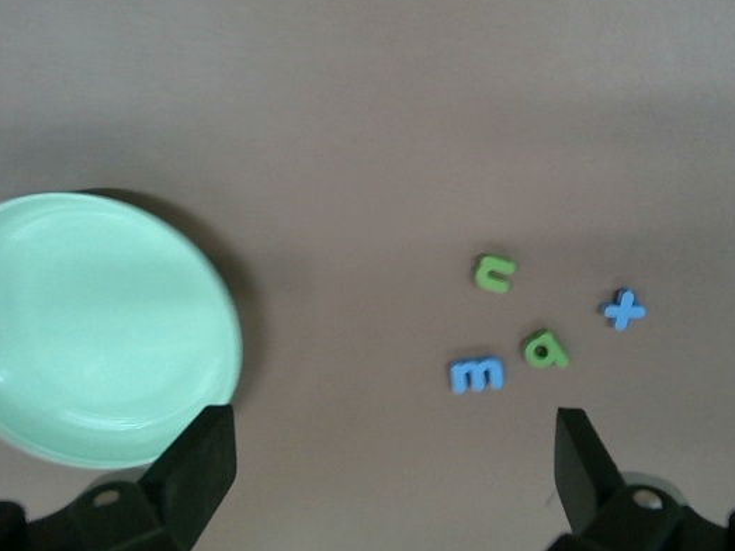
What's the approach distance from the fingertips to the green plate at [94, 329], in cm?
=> 21.0 centimeters
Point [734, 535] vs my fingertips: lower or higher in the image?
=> Lower
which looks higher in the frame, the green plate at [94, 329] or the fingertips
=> The green plate at [94, 329]
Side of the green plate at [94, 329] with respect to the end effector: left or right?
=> Left
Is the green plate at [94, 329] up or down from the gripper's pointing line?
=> Down
